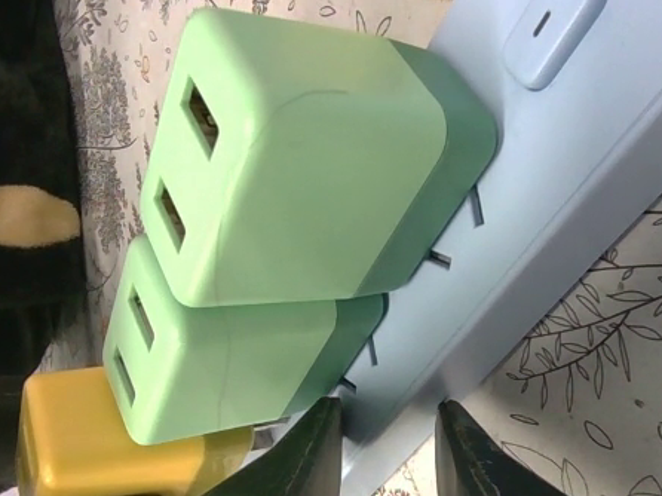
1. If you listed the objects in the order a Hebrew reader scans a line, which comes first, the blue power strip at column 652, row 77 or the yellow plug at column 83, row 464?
The blue power strip
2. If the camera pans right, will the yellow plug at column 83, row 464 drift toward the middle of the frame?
No
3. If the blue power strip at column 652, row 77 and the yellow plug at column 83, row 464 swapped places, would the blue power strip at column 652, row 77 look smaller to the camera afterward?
Yes
